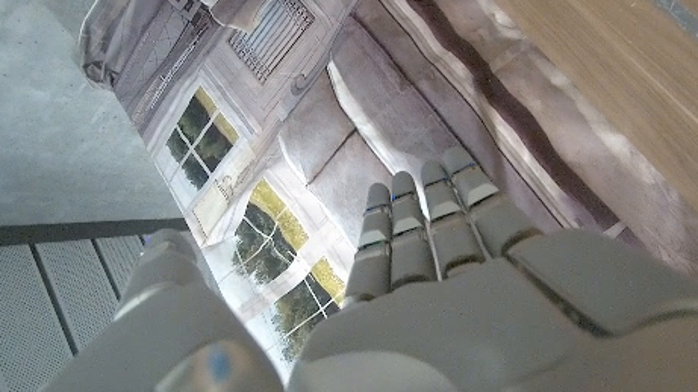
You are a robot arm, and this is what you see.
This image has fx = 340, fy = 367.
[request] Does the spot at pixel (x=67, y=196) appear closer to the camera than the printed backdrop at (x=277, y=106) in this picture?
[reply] no
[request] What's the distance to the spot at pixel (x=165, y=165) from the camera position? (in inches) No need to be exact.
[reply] 37 inches.
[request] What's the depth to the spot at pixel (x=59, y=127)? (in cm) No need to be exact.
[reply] That's 115 centimeters.
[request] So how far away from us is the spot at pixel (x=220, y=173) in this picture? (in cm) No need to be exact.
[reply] Around 86 centimeters.
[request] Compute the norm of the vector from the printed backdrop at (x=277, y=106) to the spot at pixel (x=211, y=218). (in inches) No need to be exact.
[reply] The distance is about 12 inches.
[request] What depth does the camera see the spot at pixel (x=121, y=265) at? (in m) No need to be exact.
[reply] I'd say 1.52 meters.
